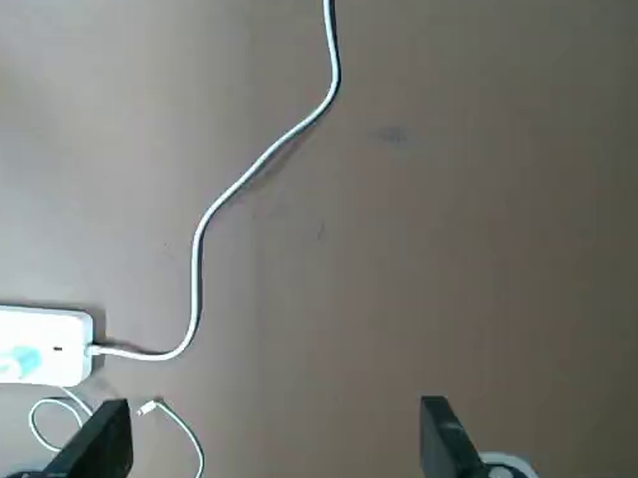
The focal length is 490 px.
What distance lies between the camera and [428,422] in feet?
0.43

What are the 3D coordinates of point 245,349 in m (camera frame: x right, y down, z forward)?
(-0.094, 0.140, 0.623)

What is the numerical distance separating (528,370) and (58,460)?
0.62 metres

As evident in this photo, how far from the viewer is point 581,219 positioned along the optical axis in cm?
61.5

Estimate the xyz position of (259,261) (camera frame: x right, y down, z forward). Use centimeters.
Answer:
(-7.5, 2.8, 61.5)

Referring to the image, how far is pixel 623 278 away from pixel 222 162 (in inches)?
20.51

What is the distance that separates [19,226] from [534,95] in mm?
661

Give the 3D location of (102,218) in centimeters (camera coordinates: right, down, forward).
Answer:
(-27.2, -2.5, 60.7)

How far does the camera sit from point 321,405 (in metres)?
0.63

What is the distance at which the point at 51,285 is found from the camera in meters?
0.61

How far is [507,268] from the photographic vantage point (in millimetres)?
618

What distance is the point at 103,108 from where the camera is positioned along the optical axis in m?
0.60

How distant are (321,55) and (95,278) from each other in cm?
39.6

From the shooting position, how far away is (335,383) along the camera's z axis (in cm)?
62.8

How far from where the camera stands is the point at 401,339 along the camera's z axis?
2.048 ft

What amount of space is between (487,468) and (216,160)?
0.55 m

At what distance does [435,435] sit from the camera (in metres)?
0.12

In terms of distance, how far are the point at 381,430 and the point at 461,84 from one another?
446 mm
